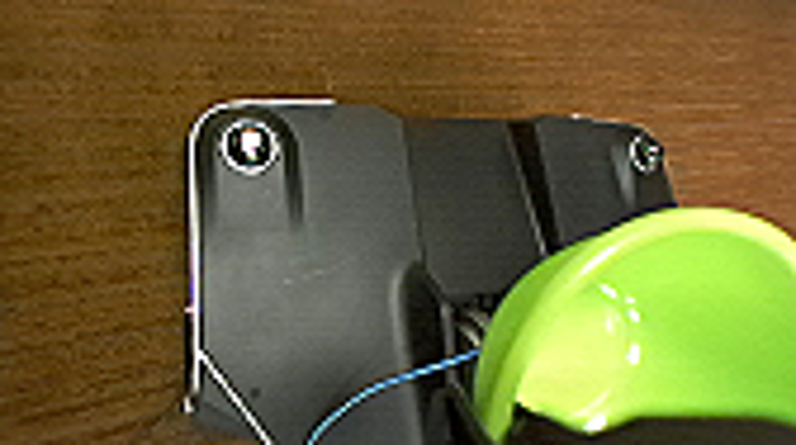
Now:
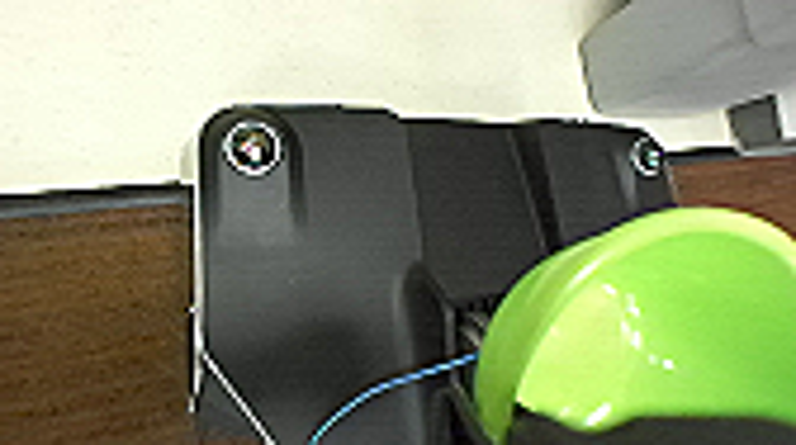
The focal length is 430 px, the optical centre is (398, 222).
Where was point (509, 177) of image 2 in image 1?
[506, 174]
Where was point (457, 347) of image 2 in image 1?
[456, 347]
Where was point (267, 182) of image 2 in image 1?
[263, 181]
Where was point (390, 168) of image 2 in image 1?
[387, 166]
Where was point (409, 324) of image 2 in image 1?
[406, 322]
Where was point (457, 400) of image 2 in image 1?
on the gripper
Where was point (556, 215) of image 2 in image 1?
[553, 212]
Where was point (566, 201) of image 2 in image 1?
[563, 198]
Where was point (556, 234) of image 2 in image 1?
[553, 231]
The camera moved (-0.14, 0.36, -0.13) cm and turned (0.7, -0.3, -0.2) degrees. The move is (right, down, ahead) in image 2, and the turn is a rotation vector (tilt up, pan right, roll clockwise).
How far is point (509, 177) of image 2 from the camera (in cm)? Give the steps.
In image 1: (506, 174)
Lens distortion: small
Corrected for the turn = (506, 174) rotated by (-0.7, 0.3, 0.2) degrees = (508, 180)
Disparity in y = 180 - 177 = 3 px, too small to triangulate
Estimated depth ≈ 58.2 cm
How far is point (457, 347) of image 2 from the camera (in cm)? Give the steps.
In image 1: (456, 347)
Lens distortion: small
Corrected for the turn = (456, 347) rotated by (-0.7, 0.3, 0.2) degrees = (458, 353)
Disparity in y = 353 - 347 = 6 px, too small to triangulate
Estimated depth ≈ 40.0 cm
